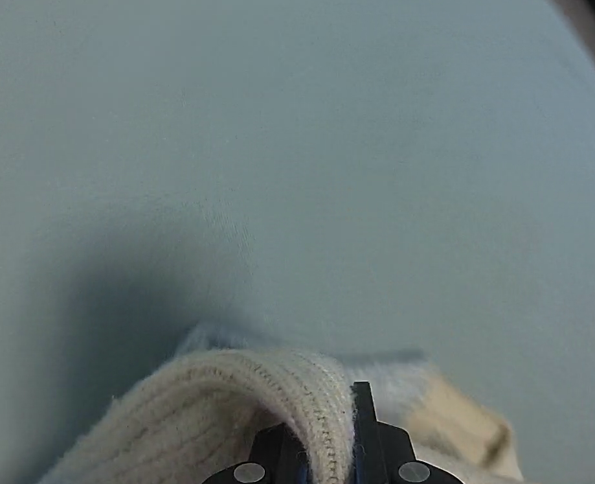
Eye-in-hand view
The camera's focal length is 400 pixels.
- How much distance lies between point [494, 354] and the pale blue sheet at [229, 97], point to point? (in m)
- ~0.288 metres.
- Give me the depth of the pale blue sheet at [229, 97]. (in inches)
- ~8.8 inches.
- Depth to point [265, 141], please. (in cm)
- ~23.3 centimetres.
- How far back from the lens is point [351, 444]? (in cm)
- ~8.0 centimetres.
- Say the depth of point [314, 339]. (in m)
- ~0.232 metres.
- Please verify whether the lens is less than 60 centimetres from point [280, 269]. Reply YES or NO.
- YES.
